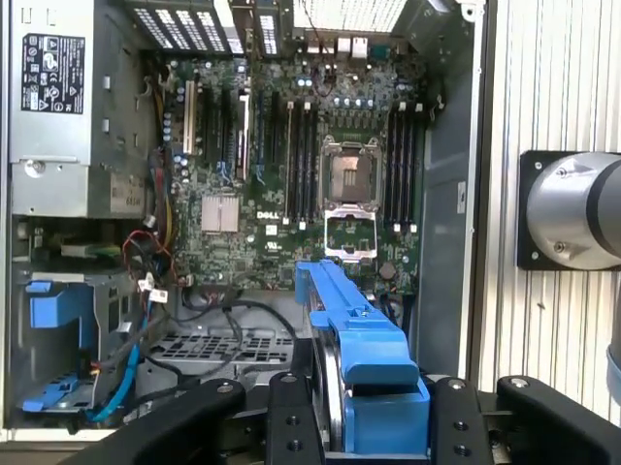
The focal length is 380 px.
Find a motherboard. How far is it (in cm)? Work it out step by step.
Location: (296, 154)
Opposite edges: (172, 169), (422, 176)
Span in the image = sqrt((422 - 172)^2 + (176 - 169)^2) = 250 px
True span: about 30.7 cm
Distance = focal length * true span / span in the image = 380 * 30.7 / 250 = 46.7 cm
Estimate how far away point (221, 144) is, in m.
0.463
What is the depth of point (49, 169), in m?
0.316
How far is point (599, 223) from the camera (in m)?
0.401
